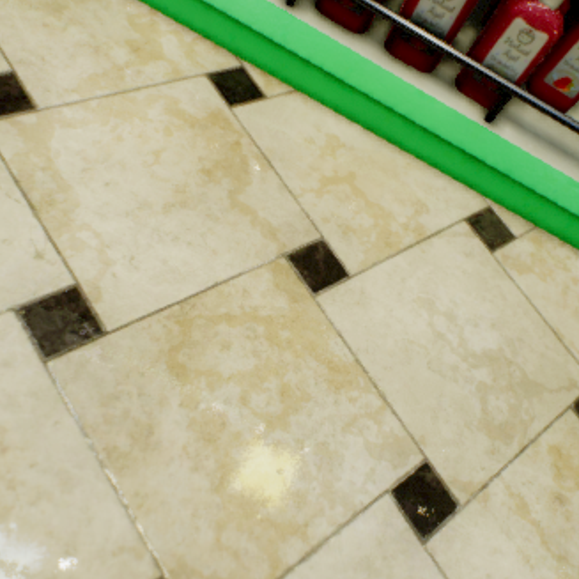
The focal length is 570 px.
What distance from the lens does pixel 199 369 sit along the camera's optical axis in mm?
889

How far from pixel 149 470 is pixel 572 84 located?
114 centimetres

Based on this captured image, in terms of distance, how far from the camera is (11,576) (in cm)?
70

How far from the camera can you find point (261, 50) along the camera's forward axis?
1.21m

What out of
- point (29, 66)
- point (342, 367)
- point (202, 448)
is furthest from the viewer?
point (29, 66)

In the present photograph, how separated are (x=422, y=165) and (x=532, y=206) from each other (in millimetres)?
263

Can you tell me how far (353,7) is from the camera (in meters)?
1.12

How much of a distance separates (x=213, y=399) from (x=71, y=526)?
25cm

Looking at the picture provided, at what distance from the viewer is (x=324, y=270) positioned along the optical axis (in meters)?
1.05

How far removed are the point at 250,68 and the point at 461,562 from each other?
1.04 metres

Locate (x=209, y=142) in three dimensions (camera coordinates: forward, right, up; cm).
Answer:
(111, -15, 28)

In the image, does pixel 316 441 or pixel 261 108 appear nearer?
pixel 316 441

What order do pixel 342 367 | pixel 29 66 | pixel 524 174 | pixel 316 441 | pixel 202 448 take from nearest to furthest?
1. pixel 202 448
2. pixel 316 441
3. pixel 342 367
4. pixel 29 66
5. pixel 524 174

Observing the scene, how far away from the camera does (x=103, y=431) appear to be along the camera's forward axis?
806 mm

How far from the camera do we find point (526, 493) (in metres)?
0.95

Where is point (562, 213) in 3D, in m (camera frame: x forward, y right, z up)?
(1.23, 0.61, 0.17)

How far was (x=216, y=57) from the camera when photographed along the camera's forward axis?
48.4 inches

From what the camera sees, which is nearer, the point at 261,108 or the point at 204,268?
the point at 204,268

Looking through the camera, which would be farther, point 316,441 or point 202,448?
point 316,441

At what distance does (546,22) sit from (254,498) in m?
0.96

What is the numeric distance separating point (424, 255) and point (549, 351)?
321mm

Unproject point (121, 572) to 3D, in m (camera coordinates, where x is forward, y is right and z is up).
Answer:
(0.73, -0.21, -0.36)

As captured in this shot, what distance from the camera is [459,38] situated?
1.28m
